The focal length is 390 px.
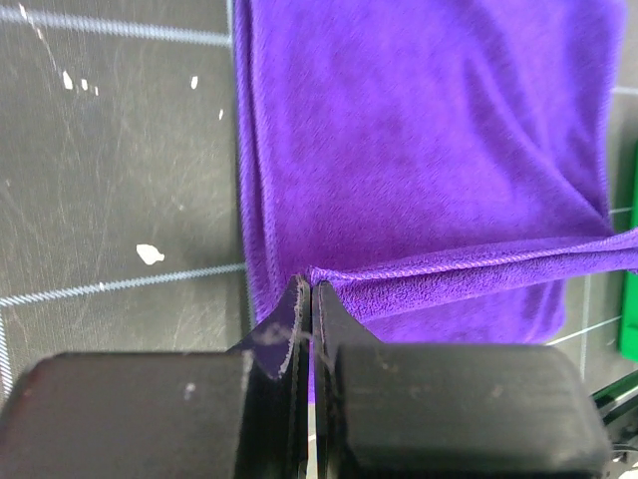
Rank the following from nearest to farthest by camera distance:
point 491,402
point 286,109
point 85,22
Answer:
point 491,402 < point 85,22 < point 286,109

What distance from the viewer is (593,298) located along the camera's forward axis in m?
0.362

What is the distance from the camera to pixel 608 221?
0.303 metres

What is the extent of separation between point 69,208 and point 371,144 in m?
0.152

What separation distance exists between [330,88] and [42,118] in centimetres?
13.3

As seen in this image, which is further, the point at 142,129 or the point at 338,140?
the point at 338,140

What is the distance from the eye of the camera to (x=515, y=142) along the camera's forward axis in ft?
0.880

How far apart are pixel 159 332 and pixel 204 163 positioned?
82 mm

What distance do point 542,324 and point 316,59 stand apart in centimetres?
26.9

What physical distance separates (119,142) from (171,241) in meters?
0.048

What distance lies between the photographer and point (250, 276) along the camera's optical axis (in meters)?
0.197

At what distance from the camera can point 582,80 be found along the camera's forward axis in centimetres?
29.6

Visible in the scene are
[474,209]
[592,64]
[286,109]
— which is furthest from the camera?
[592,64]

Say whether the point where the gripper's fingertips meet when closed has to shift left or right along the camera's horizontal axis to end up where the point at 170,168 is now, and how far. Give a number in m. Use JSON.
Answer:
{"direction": "left", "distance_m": 0.064}

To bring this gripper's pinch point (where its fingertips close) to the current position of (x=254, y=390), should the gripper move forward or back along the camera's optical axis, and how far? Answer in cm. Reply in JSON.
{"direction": "back", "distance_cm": 11.1}

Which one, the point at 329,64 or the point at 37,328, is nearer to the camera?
the point at 37,328

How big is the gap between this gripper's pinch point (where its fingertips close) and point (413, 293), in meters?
0.062

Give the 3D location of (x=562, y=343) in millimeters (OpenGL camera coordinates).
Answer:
(216, -91, -345)

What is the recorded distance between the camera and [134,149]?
0.170m

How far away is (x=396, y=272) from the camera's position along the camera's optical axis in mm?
180

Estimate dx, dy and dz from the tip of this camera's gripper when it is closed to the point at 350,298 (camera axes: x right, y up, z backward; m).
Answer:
(0.017, -0.007, -0.026)

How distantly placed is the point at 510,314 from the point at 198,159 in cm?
25.1

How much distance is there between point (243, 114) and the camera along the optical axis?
188mm

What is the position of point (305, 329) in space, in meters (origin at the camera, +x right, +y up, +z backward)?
(-0.004, -0.021, -0.096)

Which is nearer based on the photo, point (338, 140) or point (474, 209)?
point (338, 140)

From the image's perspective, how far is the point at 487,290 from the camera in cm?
21.4

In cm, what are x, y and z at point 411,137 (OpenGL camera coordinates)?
(5.5, 6.3, -23.4)
